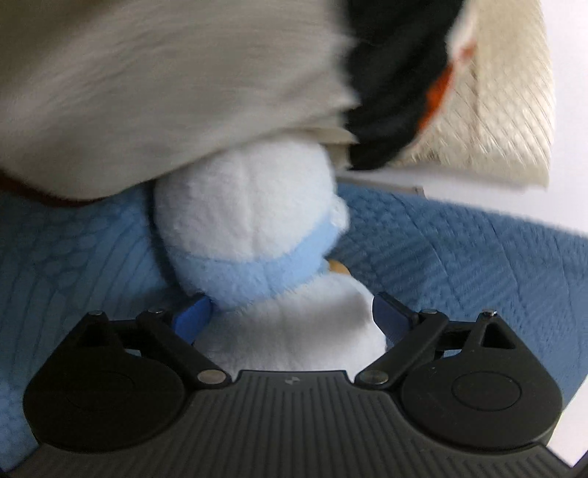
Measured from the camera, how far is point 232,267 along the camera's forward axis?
128 millimetres

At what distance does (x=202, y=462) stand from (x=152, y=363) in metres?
0.03

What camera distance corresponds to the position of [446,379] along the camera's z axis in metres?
0.06

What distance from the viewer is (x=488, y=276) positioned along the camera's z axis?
21.8cm

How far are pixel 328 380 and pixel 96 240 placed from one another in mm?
120

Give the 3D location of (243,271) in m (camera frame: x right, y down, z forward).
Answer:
(-0.025, 0.017, 0.129)

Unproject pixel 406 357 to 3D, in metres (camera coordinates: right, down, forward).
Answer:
(0.032, 0.035, 0.069)

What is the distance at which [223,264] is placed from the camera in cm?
12.8

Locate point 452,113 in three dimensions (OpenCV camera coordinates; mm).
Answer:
(491, -378, 699)

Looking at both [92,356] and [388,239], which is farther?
[388,239]

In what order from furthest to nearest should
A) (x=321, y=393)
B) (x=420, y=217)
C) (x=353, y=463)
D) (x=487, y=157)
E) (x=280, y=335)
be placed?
(x=487, y=157) > (x=420, y=217) > (x=280, y=335) > (x=321, y=393) > (x=353, y=463)

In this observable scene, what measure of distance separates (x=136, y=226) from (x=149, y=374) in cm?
9.8

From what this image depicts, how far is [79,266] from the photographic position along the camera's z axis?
10.0 cm

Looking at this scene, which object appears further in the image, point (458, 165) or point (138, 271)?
point (458, 165)

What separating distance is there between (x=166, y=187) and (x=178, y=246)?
0.100ft

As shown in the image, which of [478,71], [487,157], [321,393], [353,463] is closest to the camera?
[353,463]

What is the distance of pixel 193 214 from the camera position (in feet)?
0.41

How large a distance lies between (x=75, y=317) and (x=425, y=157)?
98.1 cm

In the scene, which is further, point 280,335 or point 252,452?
point 280,335

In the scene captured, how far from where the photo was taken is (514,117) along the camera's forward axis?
2.118 ft

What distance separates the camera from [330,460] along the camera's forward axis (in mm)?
37

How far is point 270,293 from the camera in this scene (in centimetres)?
13.5

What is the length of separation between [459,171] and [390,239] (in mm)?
799
